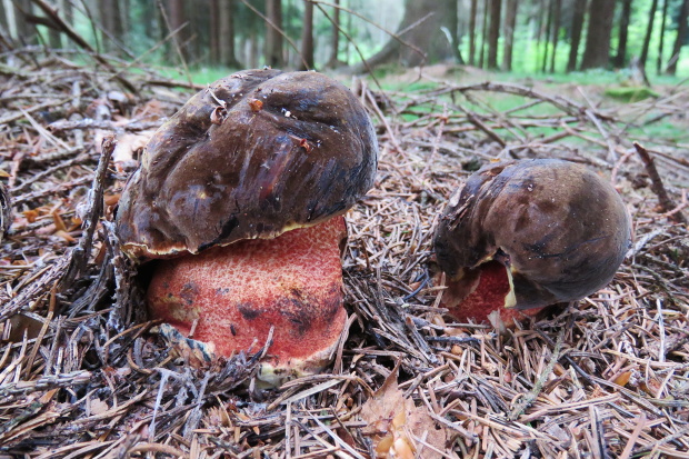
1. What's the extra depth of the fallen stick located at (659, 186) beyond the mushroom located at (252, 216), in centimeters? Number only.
11.2
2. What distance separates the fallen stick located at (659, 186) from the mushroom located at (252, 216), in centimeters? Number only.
22.7
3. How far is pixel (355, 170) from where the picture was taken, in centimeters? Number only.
17.9
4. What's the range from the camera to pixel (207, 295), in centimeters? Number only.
18.9
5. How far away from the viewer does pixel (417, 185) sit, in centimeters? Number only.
33.1
